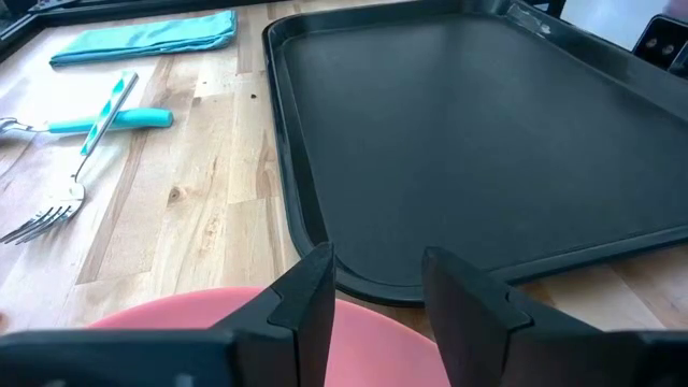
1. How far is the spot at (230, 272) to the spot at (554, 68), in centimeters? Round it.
37 cm
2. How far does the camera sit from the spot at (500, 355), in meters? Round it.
0.06 m
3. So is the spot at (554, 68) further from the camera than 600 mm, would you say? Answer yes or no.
no
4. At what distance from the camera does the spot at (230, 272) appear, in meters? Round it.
0.20 m
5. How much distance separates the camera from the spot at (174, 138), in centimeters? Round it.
29 cm
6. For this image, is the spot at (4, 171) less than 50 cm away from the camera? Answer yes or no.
yes
